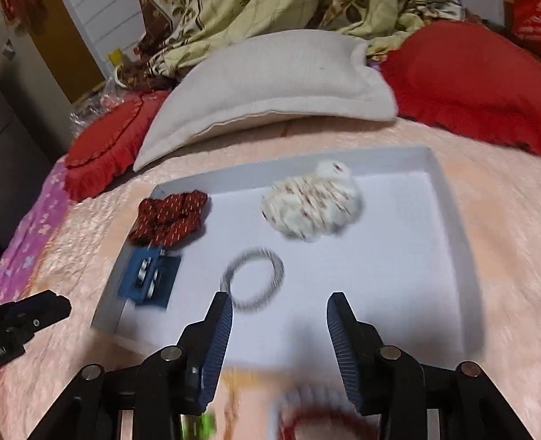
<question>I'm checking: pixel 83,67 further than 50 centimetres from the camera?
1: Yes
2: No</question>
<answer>1</answer>
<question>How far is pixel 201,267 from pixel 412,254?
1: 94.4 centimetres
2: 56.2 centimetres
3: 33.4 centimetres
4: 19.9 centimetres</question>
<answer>4</answer>
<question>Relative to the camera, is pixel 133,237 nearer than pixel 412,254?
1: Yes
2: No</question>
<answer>2</answer>
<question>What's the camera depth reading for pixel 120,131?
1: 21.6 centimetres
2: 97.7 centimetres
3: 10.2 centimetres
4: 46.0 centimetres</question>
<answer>4</answer>
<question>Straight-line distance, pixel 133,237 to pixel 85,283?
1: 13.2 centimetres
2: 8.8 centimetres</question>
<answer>1</answer>
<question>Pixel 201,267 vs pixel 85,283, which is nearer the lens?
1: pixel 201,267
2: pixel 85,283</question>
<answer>1</answer>
